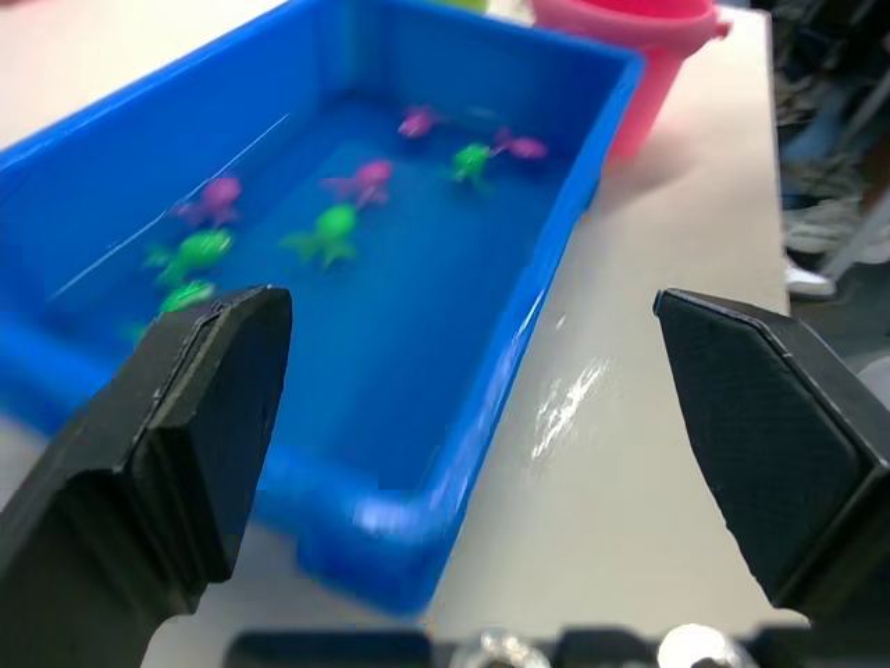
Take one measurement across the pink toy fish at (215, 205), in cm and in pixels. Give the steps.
True span: about 3.4 cm
Opposite edges: (191, 225), (241, 186)
Span in pixels = sqrt((241 - 191)^2 + (225 - 186)^2) = 63 px
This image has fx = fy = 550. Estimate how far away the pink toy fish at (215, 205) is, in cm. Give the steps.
Depth = focal length * true span / span in pixels = 550 * 3.4 / 63 = 29.7 cm
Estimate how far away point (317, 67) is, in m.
0.331
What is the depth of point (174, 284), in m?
0.247
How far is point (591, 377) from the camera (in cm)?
25.2
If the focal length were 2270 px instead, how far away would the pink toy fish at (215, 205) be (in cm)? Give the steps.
Depth = focal length * true span / span in pixels = 2270 * 3.4 / 63 = 122.5 cm
